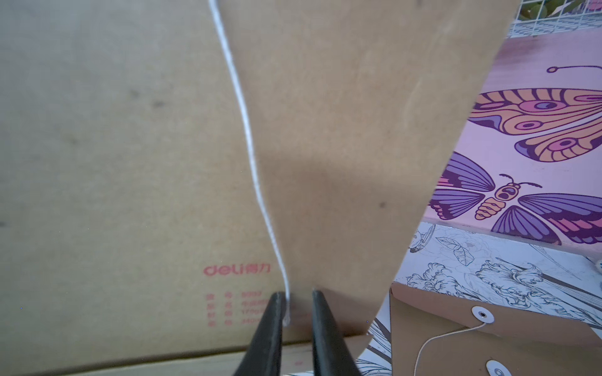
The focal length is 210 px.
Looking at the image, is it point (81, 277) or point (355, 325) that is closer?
point (81, 277)

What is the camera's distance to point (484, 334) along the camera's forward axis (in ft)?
0.92

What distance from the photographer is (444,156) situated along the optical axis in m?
0.08

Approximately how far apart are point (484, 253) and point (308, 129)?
1.577ft

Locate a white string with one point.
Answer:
(251, 153)

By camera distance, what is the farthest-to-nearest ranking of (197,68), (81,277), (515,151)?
(515,151)
(81,277)
(197,68)

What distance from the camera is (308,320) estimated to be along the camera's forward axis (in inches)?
4.02

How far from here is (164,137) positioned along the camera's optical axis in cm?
6.0

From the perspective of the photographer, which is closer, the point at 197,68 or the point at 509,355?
the point at 197,68

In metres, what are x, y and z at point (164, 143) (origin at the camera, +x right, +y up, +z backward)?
(-0.038, 0.011, -0.061)

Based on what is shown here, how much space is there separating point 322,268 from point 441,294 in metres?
0.35

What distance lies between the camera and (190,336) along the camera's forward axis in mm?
97

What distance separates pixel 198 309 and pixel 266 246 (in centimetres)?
4.2

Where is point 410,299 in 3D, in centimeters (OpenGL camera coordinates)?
(17.9, -16.8, -33.1)

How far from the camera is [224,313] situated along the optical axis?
9.3 centimetres

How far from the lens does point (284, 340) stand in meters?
0.11

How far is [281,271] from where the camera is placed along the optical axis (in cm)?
8.8

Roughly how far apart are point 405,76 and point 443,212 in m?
0.51
